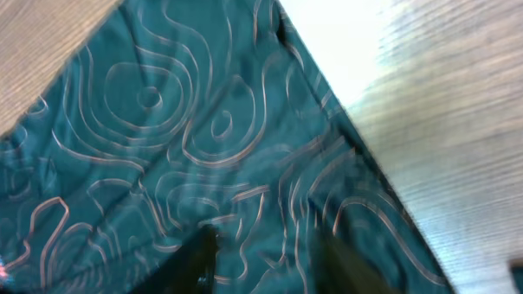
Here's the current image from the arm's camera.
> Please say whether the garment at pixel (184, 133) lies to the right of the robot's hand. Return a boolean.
False
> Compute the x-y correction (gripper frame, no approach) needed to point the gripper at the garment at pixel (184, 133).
71 millimeters to the left; 31 millimeters down
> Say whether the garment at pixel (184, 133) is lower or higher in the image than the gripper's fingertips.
Higher
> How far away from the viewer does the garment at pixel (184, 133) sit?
About 254 millimeters
